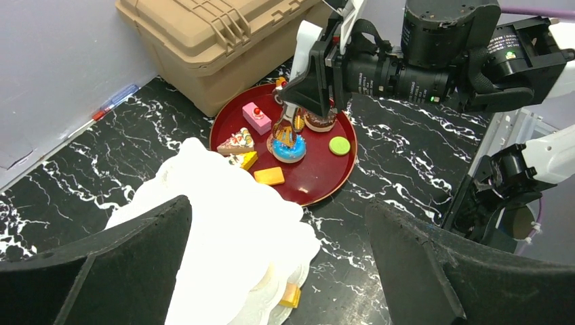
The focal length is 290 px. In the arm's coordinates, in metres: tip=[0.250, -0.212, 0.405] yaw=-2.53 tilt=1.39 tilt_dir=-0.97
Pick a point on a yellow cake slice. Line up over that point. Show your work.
Yellow cake slice: at (244, 159)
Going straight down, the gripper lands at: (268, 255)
Offset right in the picture ≈ -0.044 m
Offset up in the picture ≈ 0.228 m
Picture right, in the arm's axes = (cos(yaw), sin(yaw)) = (cos(-2.53), sin(-2.53)) = (-0.819, -0.574)
Picture up, in the arm's axes = (-sin(yaw), cos(yaw)) = (0.574, -0.819)
Move = offset right · picture right + offset up · picture up = -0.044 · (-0.819, -0.574) + 0.228 · (0.574, -0.819) = (0.167, -0.161) m
Goal = tip + move = (0.250, -0.212) + (0.167, -0.161) = (0.417, -0.373) m
Length of the move = √(0.167² + (-0.161)²) = 0.232 m
Lined up before the move (within 0.02 m)? 0.232 ≥ 0.02, so no
